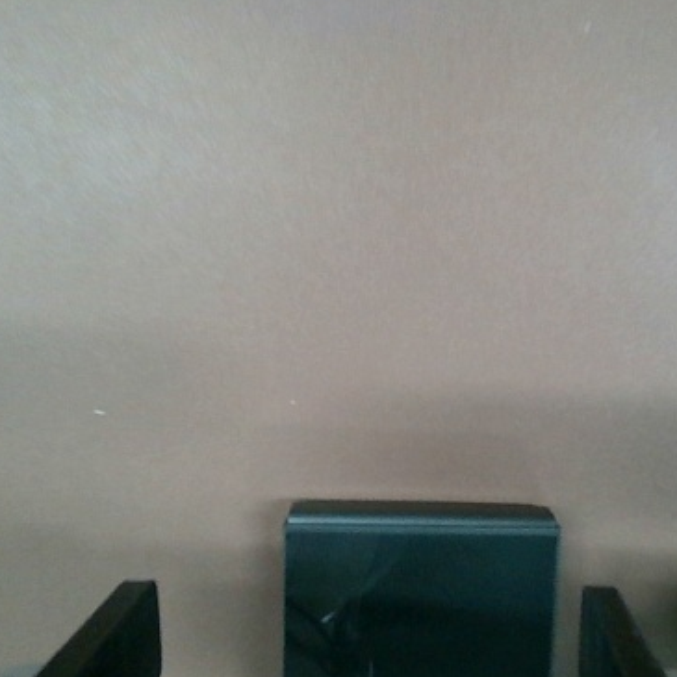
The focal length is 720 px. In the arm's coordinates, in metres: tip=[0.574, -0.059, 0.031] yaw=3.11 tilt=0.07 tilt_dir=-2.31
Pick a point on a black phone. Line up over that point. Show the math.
Black phone: pixel (420, 638)
Where the gripper would land: (377, 566)
Error right in the image ≈ 0.011 m
Error up in the image ≈ -0.020 m
Image right, in the arm's axes = (cos(yaw), sin(yaw)) = (cos(3.11), sin(3.11)) = (-1.000, 0.032)
Image up, in the arm's axes = (-sin(yaw), cos(yaw)) = (-0.032, -1.000)
Move = error right * image right + error up * image up = 0.011 * (-1.000, 0.032) + (-0.020) * (-0.032, -1.000) = (-0.010, 0.020) m
Target = tip + move = (0.574, -0.059) + (-0.010, 0.020) = (0.564, -0.039) m
Length of the move = sqrt((-0.010)^2 + 0.020^2) = 0.022 m
Already lined up (within 0.02 m)? 0.022 >= 0.02, so no
